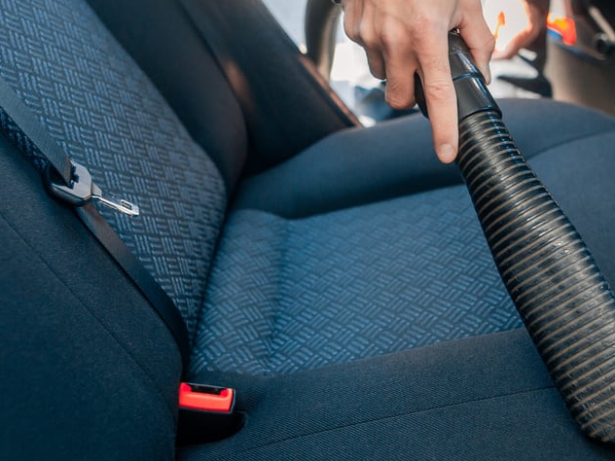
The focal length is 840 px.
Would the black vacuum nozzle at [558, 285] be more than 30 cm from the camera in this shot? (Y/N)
Y.
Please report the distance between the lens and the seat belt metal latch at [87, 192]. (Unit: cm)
Approximately 60.7 cm.
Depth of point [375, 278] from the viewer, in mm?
Approximately 773 mm.
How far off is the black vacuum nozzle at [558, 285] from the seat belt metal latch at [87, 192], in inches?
Approximately 13.4 in.
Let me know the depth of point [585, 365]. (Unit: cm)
Approximately 56.0 cm.
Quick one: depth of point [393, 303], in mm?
Approximately 738 mm.
